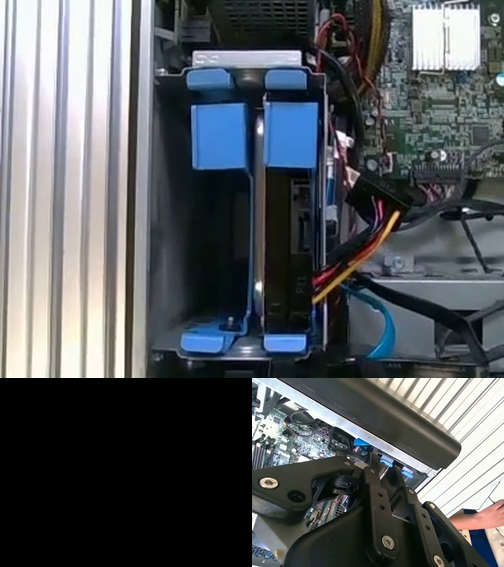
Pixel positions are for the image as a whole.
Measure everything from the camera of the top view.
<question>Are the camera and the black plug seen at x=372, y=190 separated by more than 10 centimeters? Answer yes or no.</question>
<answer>Yes</answer>
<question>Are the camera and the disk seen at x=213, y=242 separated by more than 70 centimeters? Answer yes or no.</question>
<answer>No</answer>
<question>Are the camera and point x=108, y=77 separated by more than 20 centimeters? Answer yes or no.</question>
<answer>Yes</answer>
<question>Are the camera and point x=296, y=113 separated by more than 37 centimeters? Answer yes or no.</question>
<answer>No</answer>
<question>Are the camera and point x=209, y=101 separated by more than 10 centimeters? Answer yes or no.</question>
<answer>Yes</answer>
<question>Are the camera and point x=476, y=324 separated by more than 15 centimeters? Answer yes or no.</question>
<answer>Yes</answer>
